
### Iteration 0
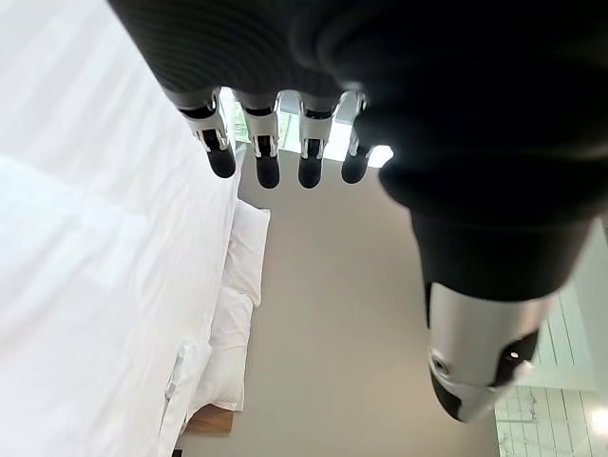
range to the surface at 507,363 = 0.1 meters.

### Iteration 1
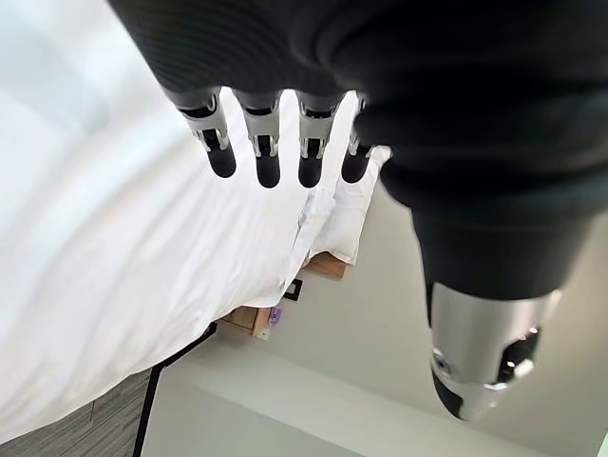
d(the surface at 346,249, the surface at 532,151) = 1.7 meters.
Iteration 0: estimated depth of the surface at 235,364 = 1.4 meters.
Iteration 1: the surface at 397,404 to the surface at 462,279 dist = 2.0 meters.
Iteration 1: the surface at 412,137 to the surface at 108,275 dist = 0.3 meters.
